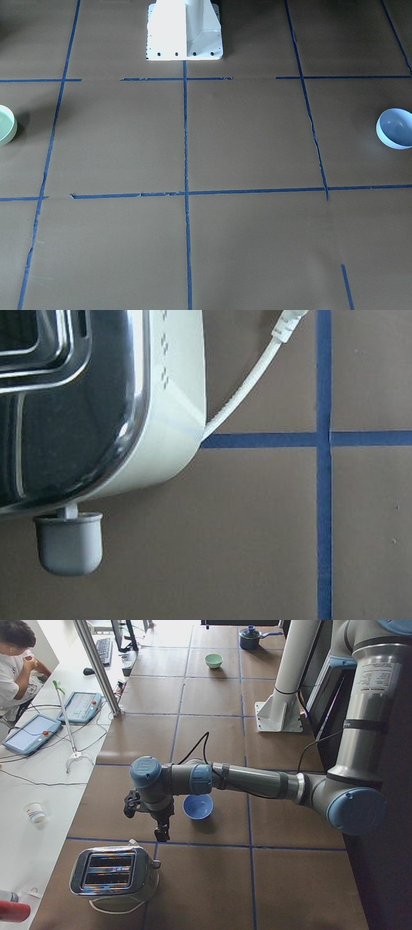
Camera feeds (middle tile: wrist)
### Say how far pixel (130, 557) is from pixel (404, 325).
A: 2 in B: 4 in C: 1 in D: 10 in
D: 10 in

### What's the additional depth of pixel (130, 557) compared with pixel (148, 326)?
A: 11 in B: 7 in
B: 7 in

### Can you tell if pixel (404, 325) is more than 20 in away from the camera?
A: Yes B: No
B: No

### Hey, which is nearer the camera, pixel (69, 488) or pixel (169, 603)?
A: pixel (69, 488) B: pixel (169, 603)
A: pixel (69, 488)

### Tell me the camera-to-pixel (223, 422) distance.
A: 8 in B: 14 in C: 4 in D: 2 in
B: 14 in

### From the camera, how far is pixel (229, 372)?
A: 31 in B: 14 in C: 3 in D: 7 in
B: 14 in

